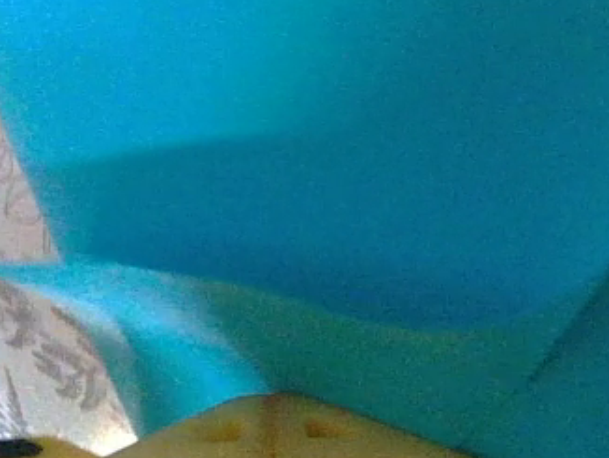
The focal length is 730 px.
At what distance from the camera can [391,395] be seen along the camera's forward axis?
79mm

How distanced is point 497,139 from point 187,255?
4.9cm

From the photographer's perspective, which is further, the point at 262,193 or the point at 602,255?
the point at 262,193

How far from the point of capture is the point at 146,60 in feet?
0.269

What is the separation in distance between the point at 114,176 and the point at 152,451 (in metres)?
0.038

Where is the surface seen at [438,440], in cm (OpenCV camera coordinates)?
(1.4, 2.1, 7.8)

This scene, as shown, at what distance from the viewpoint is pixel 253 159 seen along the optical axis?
3.04 inches

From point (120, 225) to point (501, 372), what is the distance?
0.058 meters

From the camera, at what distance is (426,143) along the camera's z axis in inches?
2.42

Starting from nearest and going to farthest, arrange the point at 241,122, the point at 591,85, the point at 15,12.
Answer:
the point at 591,85, the point at 241,122, the point at 15,12

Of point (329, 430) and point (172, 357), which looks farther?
point (172, 357)

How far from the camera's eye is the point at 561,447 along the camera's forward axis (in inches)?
2.64

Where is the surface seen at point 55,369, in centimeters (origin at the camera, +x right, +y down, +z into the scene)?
(-5.0, 2.8, 14.8)

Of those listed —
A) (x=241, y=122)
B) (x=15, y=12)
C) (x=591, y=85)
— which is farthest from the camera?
(x=15, y=12)

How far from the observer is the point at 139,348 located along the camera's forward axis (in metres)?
0.116

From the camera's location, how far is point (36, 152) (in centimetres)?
11.2

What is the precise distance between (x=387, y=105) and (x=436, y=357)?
0.082 feet

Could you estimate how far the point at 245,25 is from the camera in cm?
6.9

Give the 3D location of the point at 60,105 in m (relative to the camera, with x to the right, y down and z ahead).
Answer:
(-0.034, -0.017, 0.099)

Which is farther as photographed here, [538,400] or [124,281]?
[124,281]

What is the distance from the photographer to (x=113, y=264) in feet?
0.361

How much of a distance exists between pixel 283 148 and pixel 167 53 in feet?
0.059

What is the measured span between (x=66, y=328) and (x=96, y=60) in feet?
0.207
